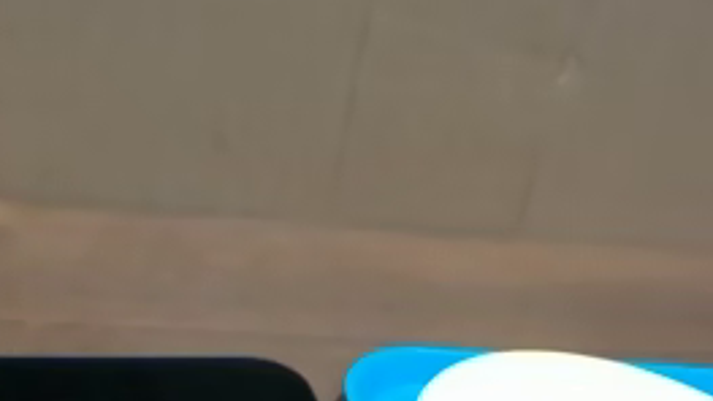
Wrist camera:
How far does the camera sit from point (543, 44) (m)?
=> 0.640 m
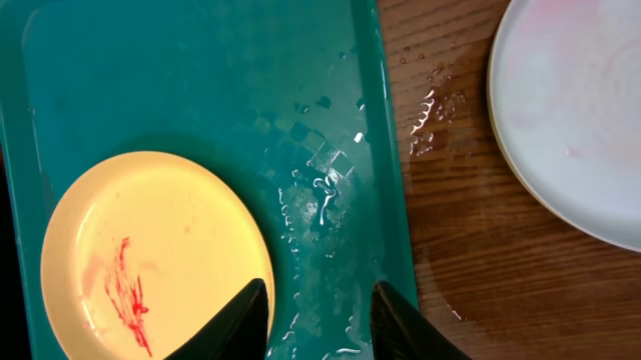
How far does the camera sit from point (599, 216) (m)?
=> 0.187 m
